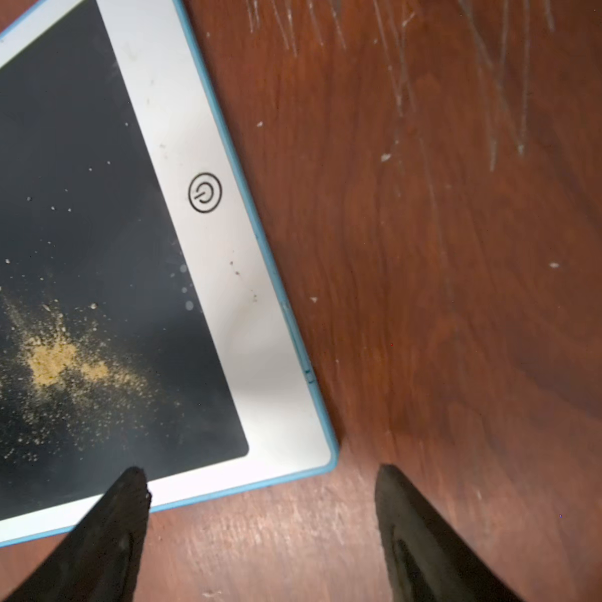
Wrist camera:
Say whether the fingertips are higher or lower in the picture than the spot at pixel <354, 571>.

higher

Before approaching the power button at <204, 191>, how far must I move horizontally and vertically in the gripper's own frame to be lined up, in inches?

0.9 to the left, 2.6 up

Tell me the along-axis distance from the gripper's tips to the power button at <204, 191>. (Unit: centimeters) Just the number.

6.0

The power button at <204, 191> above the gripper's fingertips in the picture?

yes

